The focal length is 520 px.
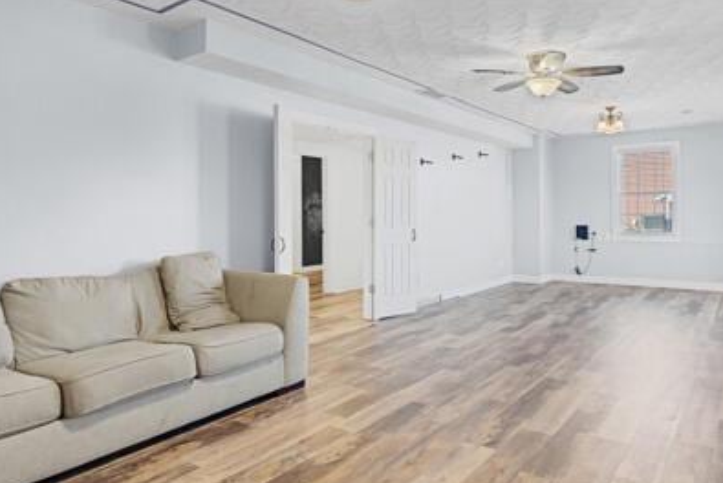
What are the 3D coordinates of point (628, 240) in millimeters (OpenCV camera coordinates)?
(4501, -14, 8327)

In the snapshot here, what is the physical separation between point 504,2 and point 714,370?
3.25 meters

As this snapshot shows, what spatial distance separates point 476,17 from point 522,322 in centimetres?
349

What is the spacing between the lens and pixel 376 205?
5.96 metres

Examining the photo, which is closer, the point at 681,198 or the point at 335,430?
the point at 335,430

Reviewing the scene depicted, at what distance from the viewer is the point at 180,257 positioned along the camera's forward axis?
3.98 meters

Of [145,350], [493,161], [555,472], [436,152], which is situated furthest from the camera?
[493,161]

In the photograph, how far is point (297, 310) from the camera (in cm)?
384

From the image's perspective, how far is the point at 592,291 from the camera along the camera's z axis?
25.5ft

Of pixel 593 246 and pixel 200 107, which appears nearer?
pixel 200 107

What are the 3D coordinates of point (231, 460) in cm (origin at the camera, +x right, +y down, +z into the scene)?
(-65, 111, 284)

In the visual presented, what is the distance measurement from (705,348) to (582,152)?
4983 millimetres

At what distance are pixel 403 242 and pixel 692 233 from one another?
488 centimetres

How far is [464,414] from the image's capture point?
3.27 meters

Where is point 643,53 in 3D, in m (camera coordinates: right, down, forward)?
(2.46, -1.64, 4.22)

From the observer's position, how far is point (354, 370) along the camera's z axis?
14.0 ft

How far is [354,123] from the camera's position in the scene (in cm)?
560

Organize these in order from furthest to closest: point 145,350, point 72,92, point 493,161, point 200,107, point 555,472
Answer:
point 493,161 > point 200,107 > point 72,92 > point 145,350 > point 555,472

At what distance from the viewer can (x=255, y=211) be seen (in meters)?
4.81

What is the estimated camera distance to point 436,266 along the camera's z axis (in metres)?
7.30

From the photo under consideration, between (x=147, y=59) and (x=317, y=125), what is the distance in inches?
61.9

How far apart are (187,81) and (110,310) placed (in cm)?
188

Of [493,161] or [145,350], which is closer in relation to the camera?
[145,350]
